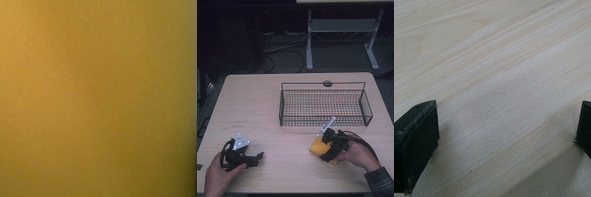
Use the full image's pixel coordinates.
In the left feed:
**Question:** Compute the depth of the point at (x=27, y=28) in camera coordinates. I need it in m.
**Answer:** 0.08 meters

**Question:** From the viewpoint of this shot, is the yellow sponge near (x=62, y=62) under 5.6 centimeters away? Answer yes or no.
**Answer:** no

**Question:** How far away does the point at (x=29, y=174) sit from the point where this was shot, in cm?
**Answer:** 8 centimeters

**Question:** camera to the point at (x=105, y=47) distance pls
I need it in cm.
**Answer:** 8 centimeters

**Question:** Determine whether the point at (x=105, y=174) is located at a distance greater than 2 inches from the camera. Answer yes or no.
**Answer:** yes

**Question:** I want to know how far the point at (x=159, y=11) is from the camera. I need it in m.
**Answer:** 0.09 meters

